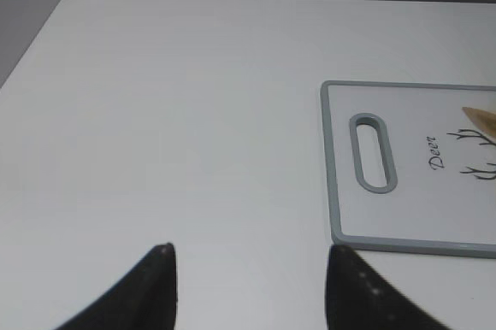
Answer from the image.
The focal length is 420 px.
Fill the blank with left or right so the sentence is incorrect for the camera view: 'The gripper is not to the ___ of the handle.'
left
Annotating this image, I draw a line starting at the gripper and ending at the handle. Does it head right or left?
right
